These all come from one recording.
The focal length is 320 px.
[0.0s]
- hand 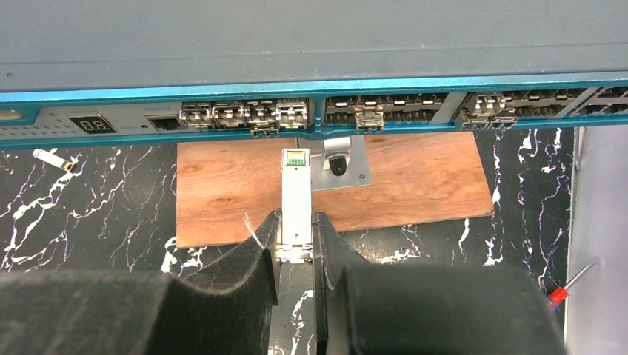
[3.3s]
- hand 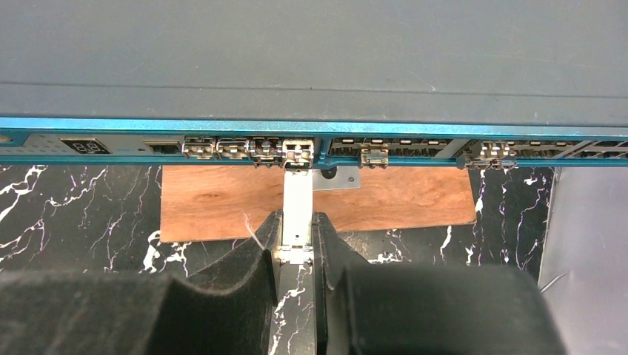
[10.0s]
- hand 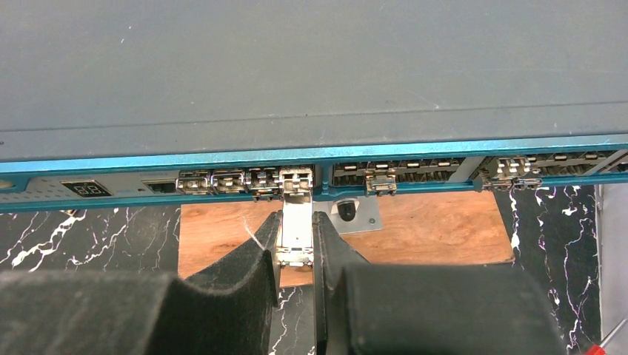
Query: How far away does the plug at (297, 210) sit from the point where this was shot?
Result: approximately 5.4 in
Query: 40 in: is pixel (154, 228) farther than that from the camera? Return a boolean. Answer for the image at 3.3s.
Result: false
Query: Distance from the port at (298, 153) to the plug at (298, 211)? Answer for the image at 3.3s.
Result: approximately 1.0 in
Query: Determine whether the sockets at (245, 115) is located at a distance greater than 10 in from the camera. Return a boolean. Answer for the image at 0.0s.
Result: false
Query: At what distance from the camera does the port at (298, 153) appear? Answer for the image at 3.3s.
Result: approximately 5.6 in
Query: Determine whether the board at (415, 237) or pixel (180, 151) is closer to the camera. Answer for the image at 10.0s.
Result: pixel (180, 151)
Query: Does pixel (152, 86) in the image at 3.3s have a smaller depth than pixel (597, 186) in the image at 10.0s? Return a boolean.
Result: true
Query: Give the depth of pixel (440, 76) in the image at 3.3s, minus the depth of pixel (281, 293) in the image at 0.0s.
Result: -10.6 in
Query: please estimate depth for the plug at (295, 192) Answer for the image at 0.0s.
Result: approximately 5.7 in
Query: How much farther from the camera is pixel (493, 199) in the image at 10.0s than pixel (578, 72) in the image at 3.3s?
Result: 11.6 in
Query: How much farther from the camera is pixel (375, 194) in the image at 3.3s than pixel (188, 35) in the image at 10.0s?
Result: 11.6 in
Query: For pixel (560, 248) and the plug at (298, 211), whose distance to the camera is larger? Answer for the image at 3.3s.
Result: pixel (560, 248)
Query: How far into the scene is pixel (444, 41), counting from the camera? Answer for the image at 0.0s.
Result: approximately 5.9 in
